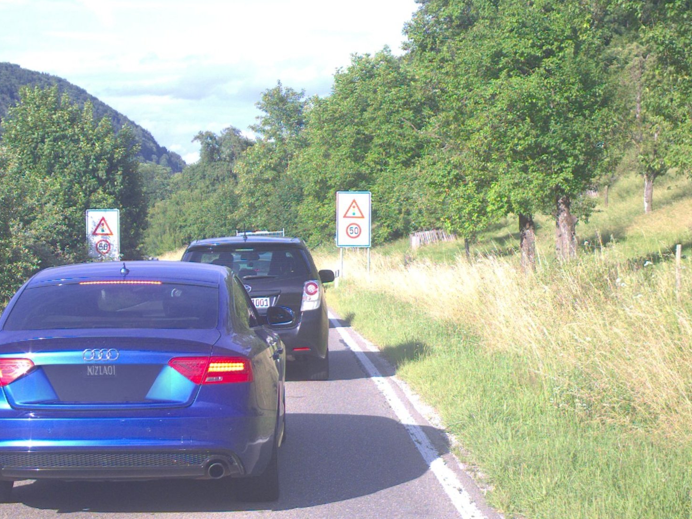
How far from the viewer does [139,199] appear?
68951 millimetres

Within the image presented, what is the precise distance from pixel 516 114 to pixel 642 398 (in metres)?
20.1

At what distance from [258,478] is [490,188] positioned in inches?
1143

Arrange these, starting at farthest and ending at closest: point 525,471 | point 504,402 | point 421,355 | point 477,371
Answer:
point 421,355 → point 477,371 → point 504,402 → point 525,471

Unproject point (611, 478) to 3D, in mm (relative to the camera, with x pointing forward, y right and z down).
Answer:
(9118, 1483, 1217)

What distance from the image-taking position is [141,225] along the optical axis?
67.7 meters

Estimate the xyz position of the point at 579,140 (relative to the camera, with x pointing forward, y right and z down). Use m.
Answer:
(31.75, 4.55, -2.30)

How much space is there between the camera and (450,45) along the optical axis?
126 feet

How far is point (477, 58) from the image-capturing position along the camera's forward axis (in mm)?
33454

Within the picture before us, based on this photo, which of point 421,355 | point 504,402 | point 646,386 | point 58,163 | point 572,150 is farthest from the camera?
point 58,163

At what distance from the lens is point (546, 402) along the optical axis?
13.2m

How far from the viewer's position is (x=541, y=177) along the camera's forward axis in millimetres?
32049

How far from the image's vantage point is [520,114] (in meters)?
31.3

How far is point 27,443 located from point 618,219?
6548 centimetres

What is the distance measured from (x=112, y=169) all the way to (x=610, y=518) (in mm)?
60538

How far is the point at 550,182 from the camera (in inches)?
1250

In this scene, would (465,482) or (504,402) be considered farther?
(504,402)

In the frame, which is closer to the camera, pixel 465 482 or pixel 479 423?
pixel 465 482

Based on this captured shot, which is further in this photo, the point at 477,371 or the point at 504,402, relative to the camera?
the point at 477,371

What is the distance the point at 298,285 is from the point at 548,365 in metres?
3.48

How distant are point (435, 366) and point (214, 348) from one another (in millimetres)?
9931

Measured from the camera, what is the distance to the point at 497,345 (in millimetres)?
19500

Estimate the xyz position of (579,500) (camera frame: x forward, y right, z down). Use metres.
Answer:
(8.77, 1.26, 1.29)
